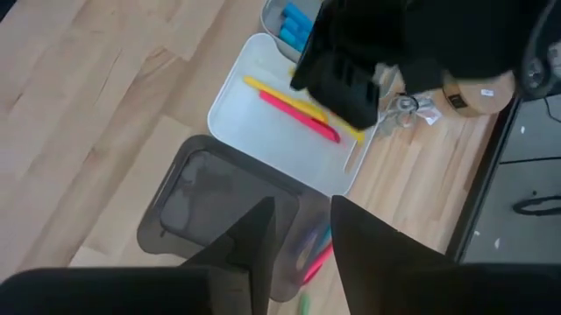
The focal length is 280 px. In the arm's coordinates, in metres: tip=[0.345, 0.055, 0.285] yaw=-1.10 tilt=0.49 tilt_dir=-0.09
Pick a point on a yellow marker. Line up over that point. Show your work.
Yellow marker: at (304, 106)
Where the gripper would land: (227, 183)
Gap right in the image ~ 0.109 m
Gap up in the image ~ 0.112 m
Image right, in the arm's axes = (cos(yaw), sin(yaw)) = (cos(-1.10), sin(-1.10)) = (0.454, -0.891)
Image up, in the arm's axes = (-sin(yaw), cos(yaw)) = (0.891, 0.454)
Move = gap right * image right + gap up * image up = 0.109 * (0.454, -0.891) + 0.112 * (0.891, 0.454) = (0.149, -0.046) m
New position = tip + move = (0.345, 0.055) + (0.149, -0.046) = (0.494, 0.009) m
Length of the move = sqrt(0.149**2 + (-0.046)**2) = 0.156 m
Lined up already (within 0.02 m)? 0.156 >= 0.02, so no
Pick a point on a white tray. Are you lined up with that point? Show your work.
White tray: at (250, 125)
Where the gripper would land: (227, 183)
Gap right in the image ~ 0.031 m
Gap up in the image ~ 0.082 m
Image right, in the arm's axes = (cos(yaw), sin(yaw)) = (cos(-1.10), sin(-1.10)) = (0.454, -0.891)
Image up, in the arm's axes = (-sin(yaw), cos(yaw)) = (0.891, 0.454)
Move = gap right * image right + gap up * image up = 0.031 * (0.454, -0.891) + 0.082 * (0.891, 0.454) = (0.087, 0.010) m
New position = tip + move = (0.345, 0.055) + (0.087, 0.010) = (0.432, 0.065) m
Length of the move = sqrt(0.087**2 + 0.010**2) = 0.088 m
Lined up (within 0.02 m)? 0.088 >= 0.02, so no
